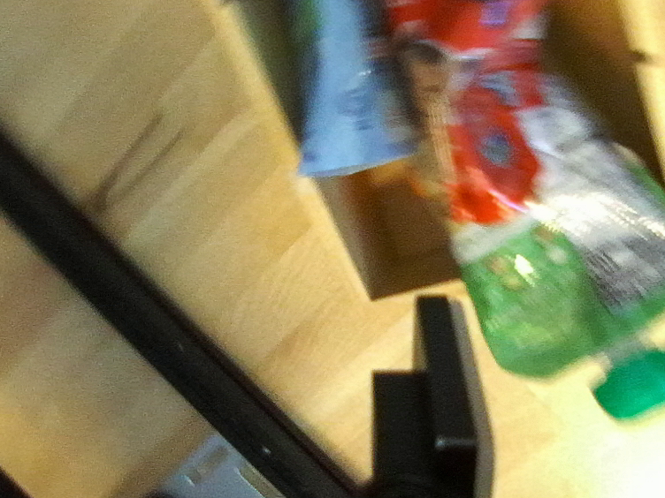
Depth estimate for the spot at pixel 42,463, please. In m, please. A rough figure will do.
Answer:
0.50 metres.
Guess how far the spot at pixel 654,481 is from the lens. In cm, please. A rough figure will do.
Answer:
40 centimetres.
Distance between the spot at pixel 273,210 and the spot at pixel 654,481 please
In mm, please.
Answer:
202 millimetres.
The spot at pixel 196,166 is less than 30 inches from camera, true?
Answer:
Yes.
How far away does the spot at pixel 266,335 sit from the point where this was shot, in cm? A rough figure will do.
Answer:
43 centimetres.
